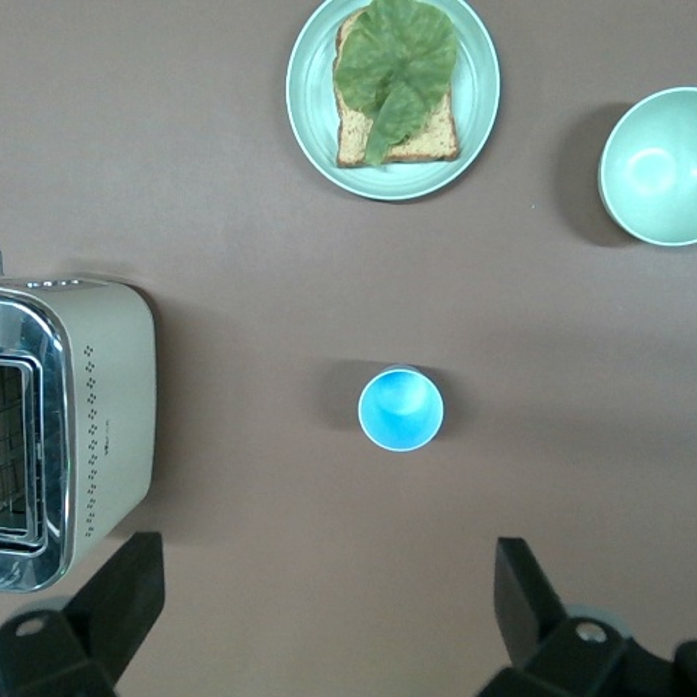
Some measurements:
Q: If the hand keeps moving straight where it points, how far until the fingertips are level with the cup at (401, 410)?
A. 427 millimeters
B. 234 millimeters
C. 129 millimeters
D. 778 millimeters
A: A
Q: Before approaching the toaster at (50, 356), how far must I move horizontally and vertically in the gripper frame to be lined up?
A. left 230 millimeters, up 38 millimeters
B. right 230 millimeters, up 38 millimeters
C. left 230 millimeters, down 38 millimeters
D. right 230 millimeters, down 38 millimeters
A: A
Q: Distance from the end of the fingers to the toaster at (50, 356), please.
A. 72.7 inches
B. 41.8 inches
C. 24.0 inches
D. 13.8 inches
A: D
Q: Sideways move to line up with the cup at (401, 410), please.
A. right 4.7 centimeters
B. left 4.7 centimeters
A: A
